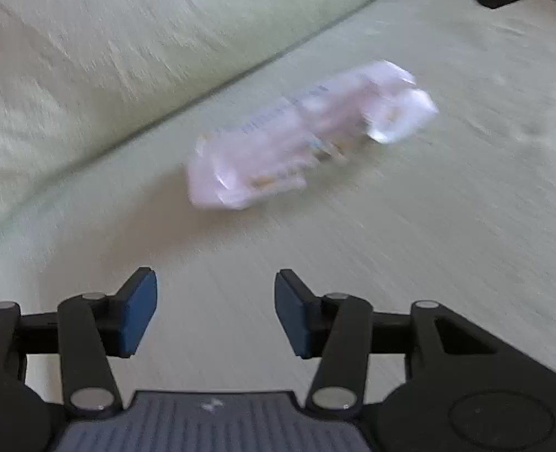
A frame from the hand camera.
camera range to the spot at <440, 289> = 0.26 m.
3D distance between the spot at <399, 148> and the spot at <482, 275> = 0.15 m.
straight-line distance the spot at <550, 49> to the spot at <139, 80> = 0.50 m.
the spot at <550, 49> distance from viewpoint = 0.35 m.
